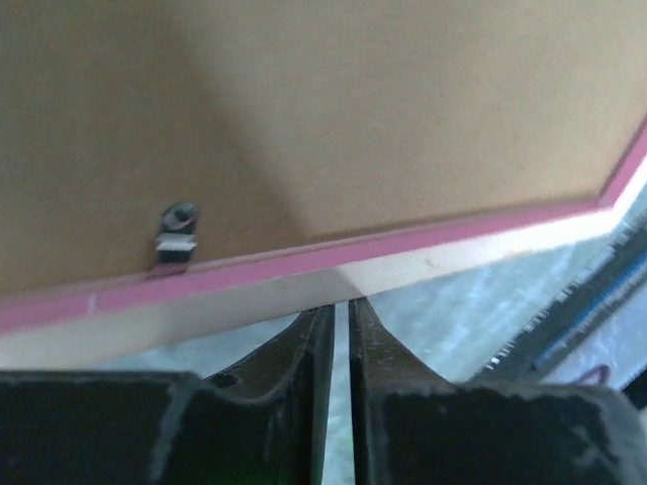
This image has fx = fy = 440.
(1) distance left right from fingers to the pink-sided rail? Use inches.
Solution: 2.8 left
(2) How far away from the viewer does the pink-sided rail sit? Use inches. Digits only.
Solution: 3.9
